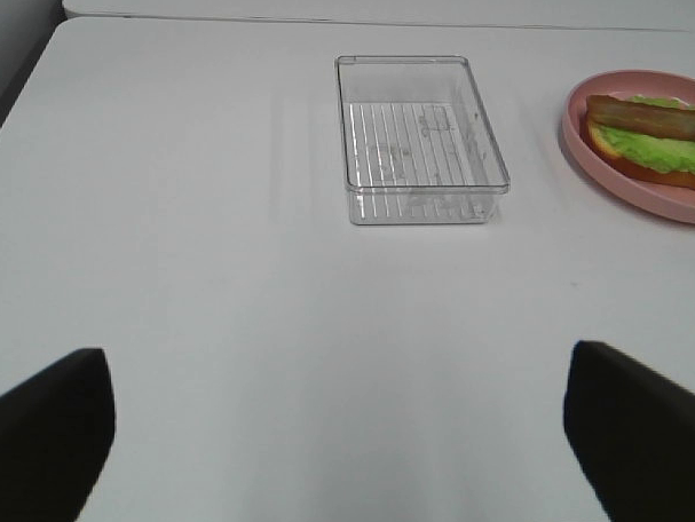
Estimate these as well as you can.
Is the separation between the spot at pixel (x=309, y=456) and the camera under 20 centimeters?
No.
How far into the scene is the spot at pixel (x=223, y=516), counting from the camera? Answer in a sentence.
The estimated depth of the spot at pixel (x=223, y=516) from the camera is 33.4 centimeters.
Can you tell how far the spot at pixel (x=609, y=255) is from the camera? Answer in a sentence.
The spot at pixel (x=609, y=255) is at a depth of 47.1 centimeters.
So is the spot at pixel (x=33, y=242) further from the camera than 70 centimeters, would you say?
No.
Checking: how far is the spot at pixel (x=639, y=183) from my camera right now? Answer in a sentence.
The spot at pixel (x=639, y=183) is at a depth of 51.7 centimeters.
